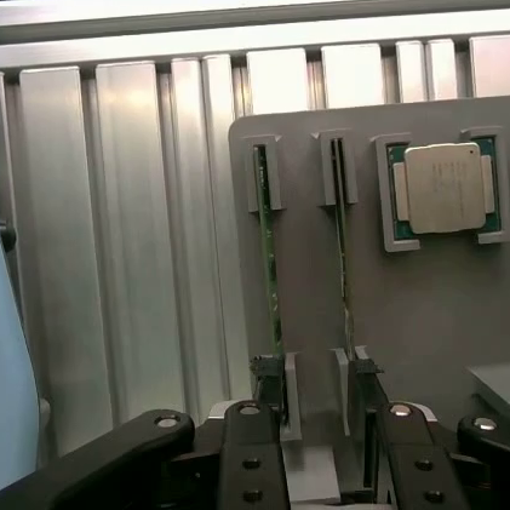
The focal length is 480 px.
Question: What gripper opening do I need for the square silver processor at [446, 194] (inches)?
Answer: Roughly 1.5 inches

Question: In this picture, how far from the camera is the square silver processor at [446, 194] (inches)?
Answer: Roughly 9.2 inches

